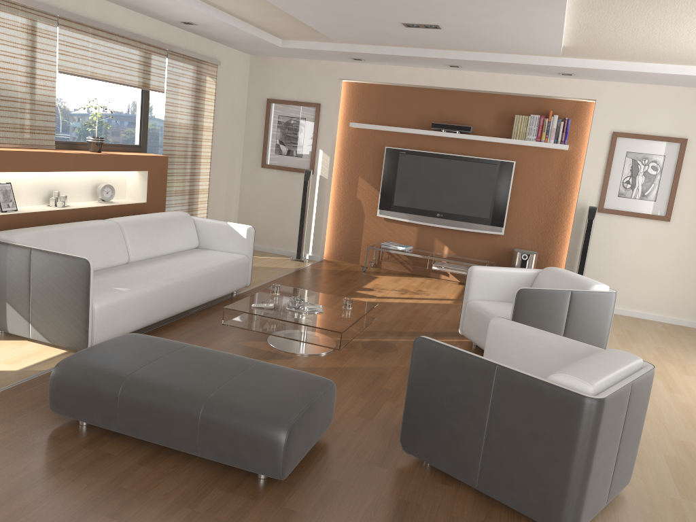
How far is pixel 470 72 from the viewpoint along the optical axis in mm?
6942

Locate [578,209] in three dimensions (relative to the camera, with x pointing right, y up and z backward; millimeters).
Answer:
(2600, 586, -6793)

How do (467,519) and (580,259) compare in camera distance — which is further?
(580,259)

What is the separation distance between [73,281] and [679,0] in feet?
13.3

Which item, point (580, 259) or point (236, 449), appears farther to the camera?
point (580, 259)

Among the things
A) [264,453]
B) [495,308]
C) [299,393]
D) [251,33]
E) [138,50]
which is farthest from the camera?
[251,33]

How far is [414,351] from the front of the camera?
2959 mm

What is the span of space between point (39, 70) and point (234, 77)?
307 cm

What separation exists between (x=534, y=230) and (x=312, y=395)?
5.05 meters

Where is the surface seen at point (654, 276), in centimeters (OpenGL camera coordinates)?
(338, -18, -665)

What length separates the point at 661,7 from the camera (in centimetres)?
380

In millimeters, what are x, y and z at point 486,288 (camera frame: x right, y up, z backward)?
(1162, -231, -5062)

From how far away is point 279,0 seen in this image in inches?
175

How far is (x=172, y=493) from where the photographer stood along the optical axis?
8.39 ft

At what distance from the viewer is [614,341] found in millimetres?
5677

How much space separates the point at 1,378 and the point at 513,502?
2.85 metres

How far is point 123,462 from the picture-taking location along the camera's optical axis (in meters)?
2.74

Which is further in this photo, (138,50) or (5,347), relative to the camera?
(138,50)

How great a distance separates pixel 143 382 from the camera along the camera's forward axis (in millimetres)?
2828

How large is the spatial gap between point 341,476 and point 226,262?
296cm

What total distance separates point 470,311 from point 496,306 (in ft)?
0.69

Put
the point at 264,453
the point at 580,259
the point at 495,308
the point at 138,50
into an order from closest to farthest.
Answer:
1. the point at 264,453
2. the point at 495,308
3. the point at 138,50
4. the point at 580,259

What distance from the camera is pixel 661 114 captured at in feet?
21.0
